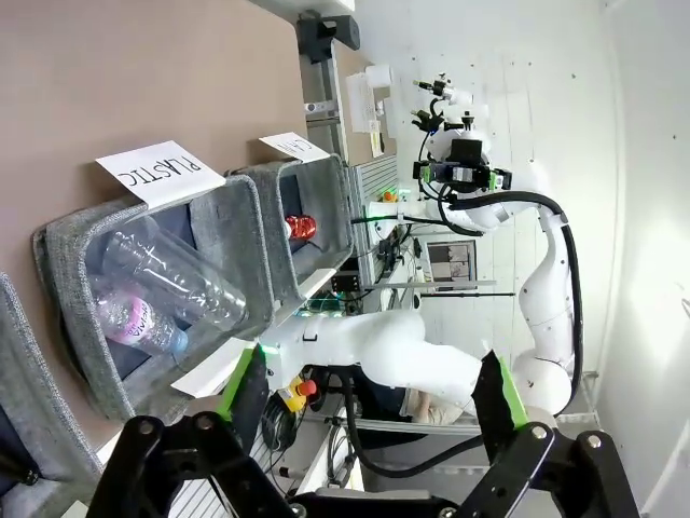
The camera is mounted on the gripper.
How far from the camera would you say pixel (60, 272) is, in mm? About 275mm.
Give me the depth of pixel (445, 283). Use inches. About 81.9in.
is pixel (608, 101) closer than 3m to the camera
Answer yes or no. Yes.
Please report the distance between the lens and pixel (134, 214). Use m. About 0.310m.
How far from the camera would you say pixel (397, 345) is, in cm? About 71.8cm.
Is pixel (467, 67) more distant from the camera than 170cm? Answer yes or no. Yes.
